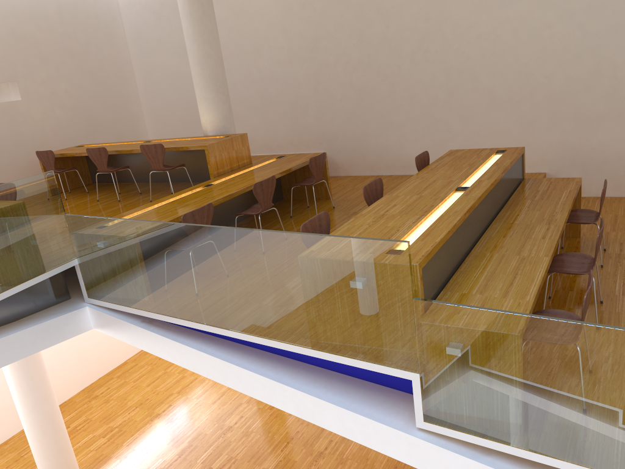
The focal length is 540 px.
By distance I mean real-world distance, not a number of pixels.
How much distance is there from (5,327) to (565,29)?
643 cm

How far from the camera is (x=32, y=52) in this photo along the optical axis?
8.06 m

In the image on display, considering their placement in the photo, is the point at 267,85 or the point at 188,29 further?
the point at 267,85

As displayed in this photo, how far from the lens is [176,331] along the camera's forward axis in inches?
168

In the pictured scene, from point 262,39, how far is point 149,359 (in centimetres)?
582

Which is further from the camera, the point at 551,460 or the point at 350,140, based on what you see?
the point at 350,140

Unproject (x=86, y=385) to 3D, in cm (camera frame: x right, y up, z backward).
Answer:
(-379, -253, -910)

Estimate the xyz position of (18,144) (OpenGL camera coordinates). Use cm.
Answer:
(-431, 132, -793)

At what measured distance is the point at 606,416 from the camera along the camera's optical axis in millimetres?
2457

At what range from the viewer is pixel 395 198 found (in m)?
4.23

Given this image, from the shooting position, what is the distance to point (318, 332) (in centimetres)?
332

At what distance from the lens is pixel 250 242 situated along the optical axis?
3399 millimetres

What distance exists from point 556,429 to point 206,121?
5.58 meters

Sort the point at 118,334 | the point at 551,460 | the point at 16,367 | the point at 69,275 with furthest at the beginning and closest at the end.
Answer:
the point at 16,367 > the point at 69,275 > the point at 118,334 > the point at 551,460

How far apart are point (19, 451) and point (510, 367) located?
24.8 feet

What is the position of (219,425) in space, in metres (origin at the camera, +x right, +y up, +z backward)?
(-1.27, -2.59, -7.36)

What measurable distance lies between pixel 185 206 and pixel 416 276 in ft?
9.02

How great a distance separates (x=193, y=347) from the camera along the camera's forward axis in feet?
13.3

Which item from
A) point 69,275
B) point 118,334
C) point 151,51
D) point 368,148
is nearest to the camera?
point 118,334

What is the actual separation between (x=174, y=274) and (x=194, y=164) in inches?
140

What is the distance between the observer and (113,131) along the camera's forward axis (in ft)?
30.7

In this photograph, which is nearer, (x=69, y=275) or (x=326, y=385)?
(x=326, y=385)

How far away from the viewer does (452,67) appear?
6921 millimetres
